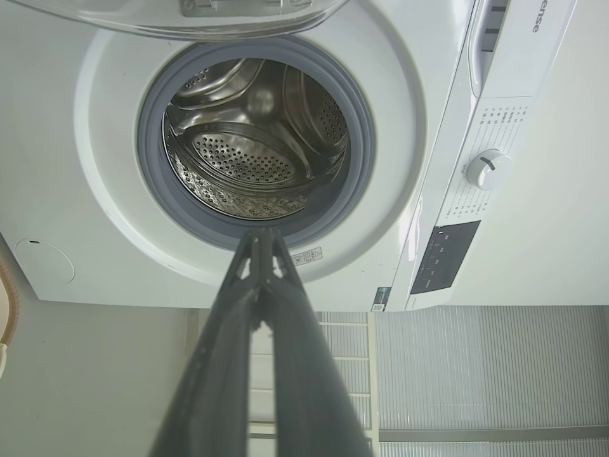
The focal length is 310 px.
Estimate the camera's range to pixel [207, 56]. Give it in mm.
It's 366mm away.
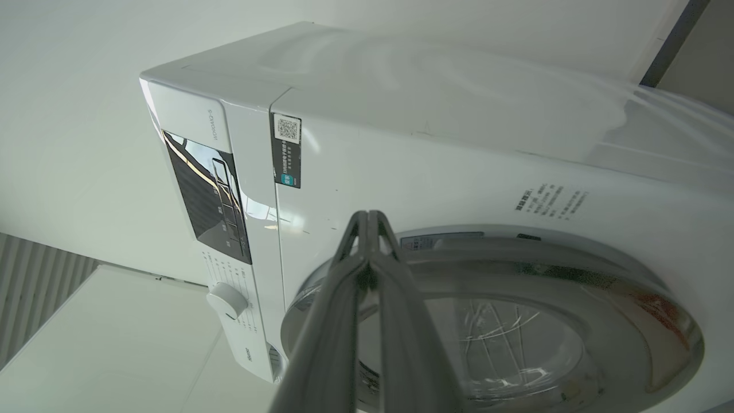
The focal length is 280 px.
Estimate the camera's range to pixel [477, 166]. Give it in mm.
It's 225mm away.
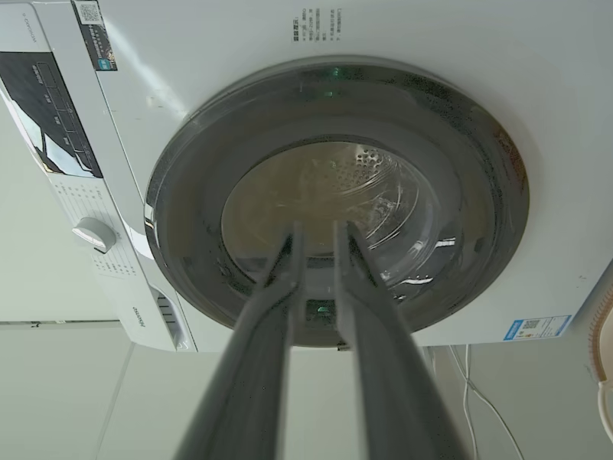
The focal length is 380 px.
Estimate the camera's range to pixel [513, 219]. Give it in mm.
It's 469mm away.
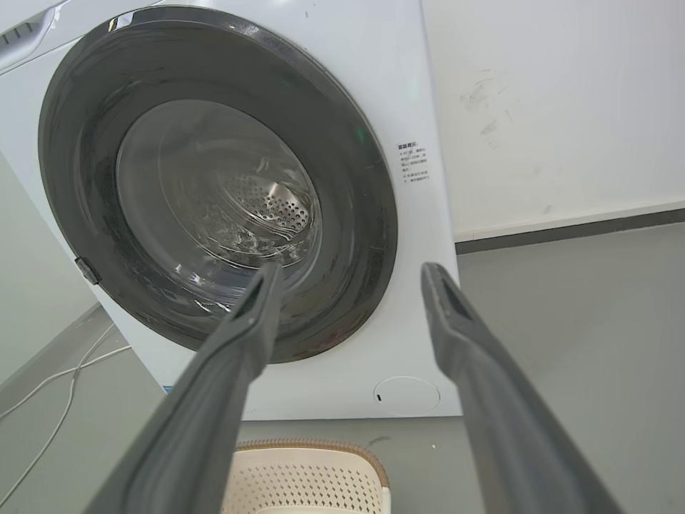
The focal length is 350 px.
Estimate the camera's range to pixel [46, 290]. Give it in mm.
It's 1164mm away.
